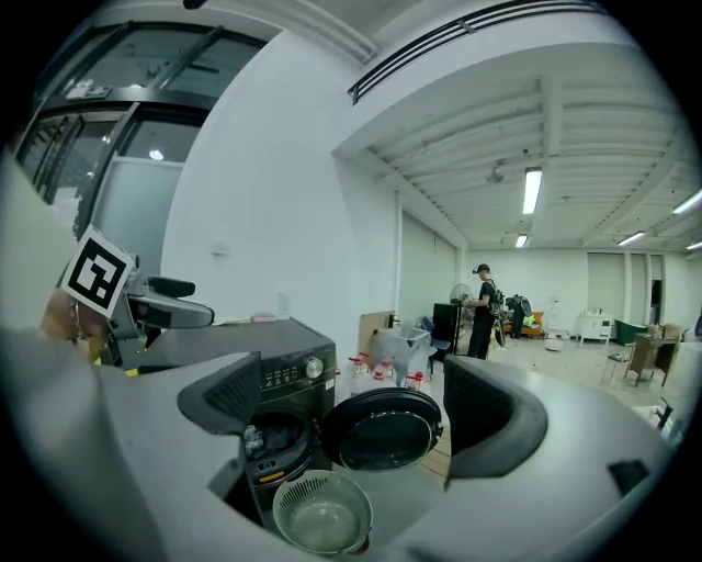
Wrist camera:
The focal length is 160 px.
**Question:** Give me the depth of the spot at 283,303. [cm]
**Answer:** 84.0 centimetres.

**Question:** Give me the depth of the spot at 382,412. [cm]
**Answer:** 45.7 centimetres.

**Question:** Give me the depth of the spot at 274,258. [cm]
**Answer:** 117.9 centimetres.

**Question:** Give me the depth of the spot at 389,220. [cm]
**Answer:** 211.2 centimetres.

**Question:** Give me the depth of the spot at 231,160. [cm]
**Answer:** 90.5 centimetres.

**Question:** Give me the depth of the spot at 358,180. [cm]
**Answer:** 171.8 centimetres.

